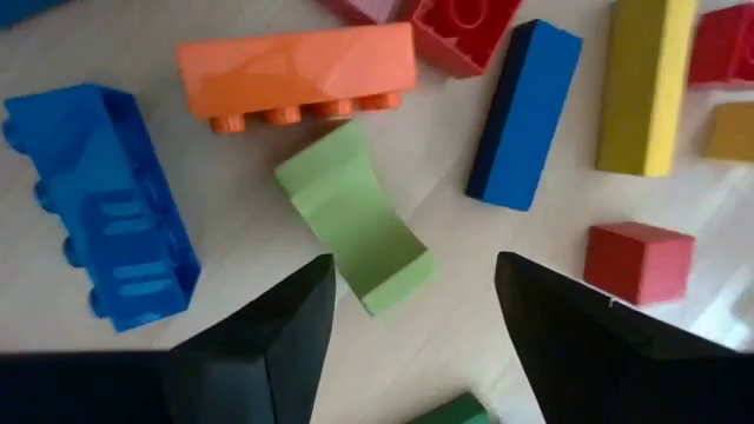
Estimate depth: the pale green curved block. Round it. Spell it out.
five inches
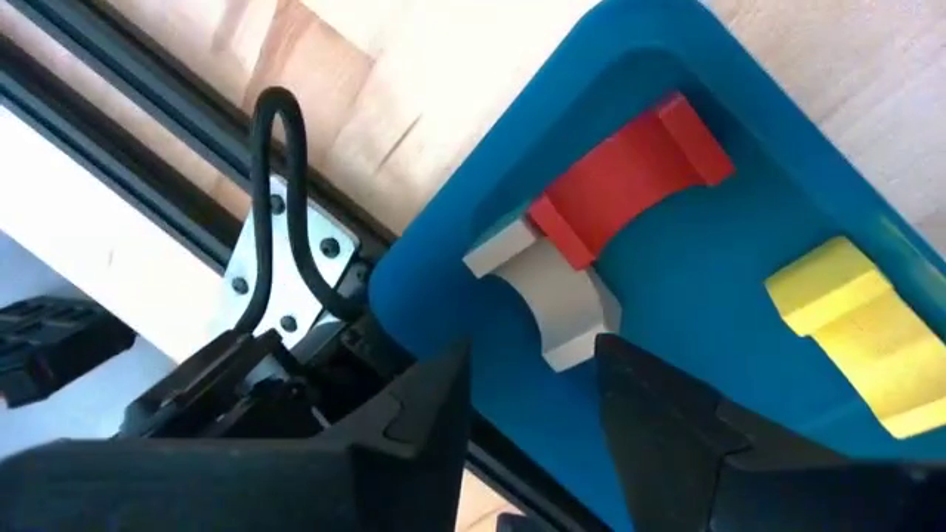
Estimate depth: the yellow block @ (849, 319). Round it. Spell it out.
six inches
